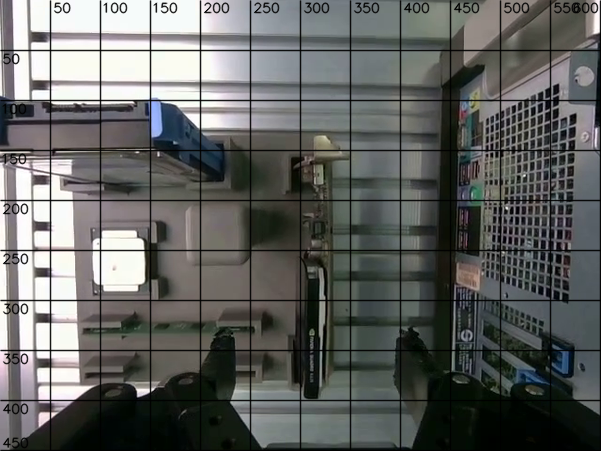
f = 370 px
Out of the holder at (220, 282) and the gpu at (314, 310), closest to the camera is the gpu.
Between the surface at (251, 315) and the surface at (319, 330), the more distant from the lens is the surface at (251, 315).
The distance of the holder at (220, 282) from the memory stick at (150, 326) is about 7 cm.
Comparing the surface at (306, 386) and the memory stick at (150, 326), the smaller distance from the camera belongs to the surface at (306, 386).
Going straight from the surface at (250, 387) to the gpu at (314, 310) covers 13 cm.
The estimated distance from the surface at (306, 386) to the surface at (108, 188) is 20 cm.
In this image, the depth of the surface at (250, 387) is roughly 32 cm.
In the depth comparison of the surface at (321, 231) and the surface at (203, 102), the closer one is the surface at (321, 231).
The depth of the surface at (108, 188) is 28 cm.
